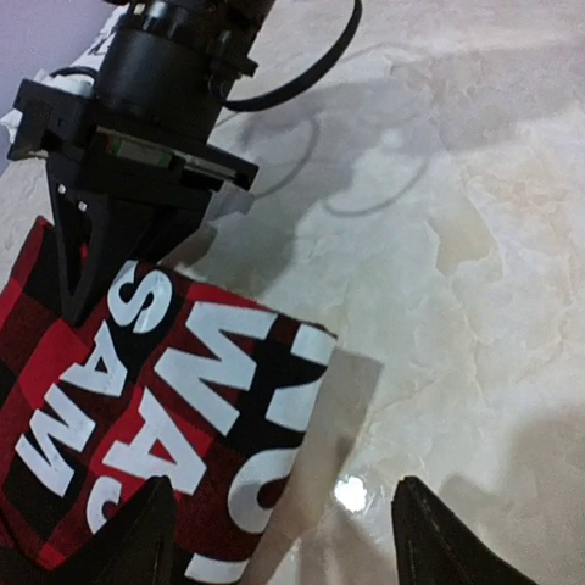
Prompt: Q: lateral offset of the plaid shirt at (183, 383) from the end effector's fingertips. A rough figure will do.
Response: 3 cm to the left.

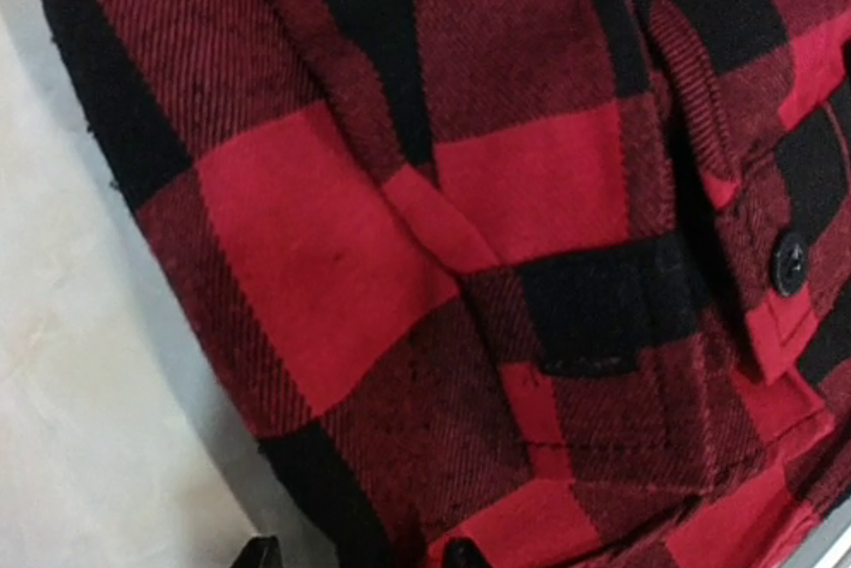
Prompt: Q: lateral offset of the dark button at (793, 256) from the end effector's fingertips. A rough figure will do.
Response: 9 cm to the right.

